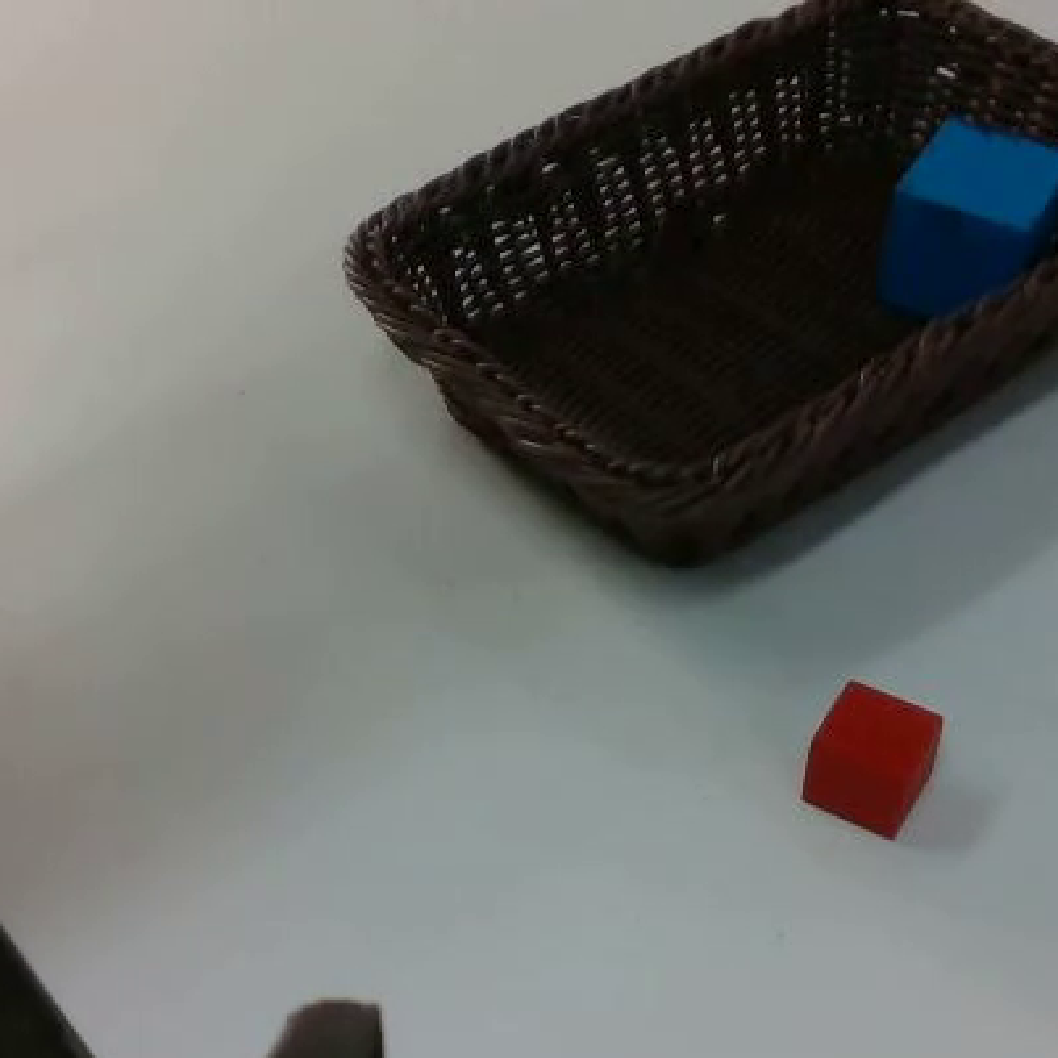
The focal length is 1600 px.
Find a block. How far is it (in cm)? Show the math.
Pixel: (972, 214)
Endpoints: (892, 197), (1041, 251)
Span in pixels = √((1041 − 892)² + (251 − 197)²) = 158 px
True span ≈ 5.5 cm
Depth = focal length × true span / span in pixels = 1600 × 5.5 / 158 = 55.7 cm
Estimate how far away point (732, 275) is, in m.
0.639
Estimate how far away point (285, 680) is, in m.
0.523
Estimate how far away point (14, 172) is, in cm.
74.1
